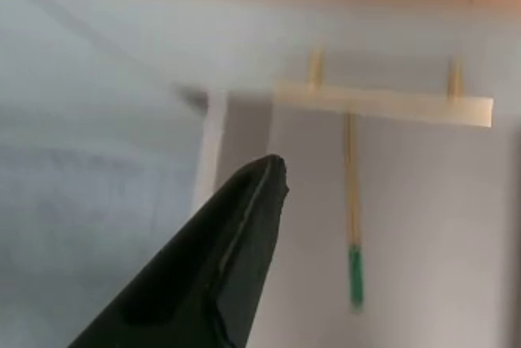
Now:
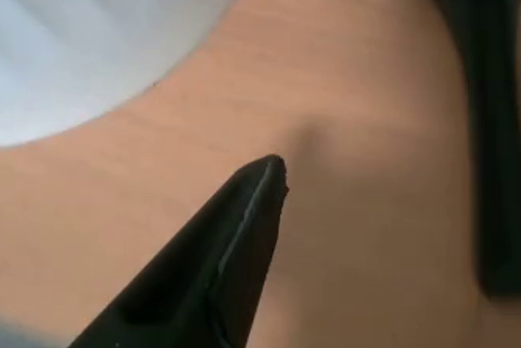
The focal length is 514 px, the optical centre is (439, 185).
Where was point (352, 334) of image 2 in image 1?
out of view
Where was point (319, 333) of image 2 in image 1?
out of view
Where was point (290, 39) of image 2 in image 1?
out of view
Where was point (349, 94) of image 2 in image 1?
out of view
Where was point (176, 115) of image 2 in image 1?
out of view
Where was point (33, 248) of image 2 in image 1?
out of view
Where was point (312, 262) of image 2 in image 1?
out of view
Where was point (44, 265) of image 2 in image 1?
out of view
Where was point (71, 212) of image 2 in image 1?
out of view
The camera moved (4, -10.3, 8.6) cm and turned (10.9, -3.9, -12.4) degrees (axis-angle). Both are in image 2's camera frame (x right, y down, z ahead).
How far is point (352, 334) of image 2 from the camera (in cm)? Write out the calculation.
Same point in image 1: out of view, so can't triangulate
Depth by eye: about 17.5 cm
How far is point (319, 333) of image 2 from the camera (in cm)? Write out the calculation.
Same point in image 1: out of view, so can't triangulate
Depth by eye: about 17.5 cm
